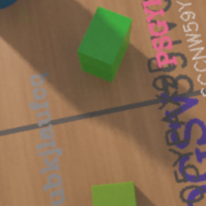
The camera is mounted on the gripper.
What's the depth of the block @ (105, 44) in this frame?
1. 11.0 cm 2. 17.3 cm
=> 2.
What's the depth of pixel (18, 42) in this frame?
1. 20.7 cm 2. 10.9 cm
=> 1.
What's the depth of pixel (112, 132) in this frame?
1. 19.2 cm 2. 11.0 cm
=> 1.
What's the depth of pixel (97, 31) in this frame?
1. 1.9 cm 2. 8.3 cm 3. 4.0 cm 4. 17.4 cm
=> 4.
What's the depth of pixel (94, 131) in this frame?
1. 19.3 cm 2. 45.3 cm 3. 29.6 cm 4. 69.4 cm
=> 1.
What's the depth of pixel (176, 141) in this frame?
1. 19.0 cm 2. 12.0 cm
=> 1.
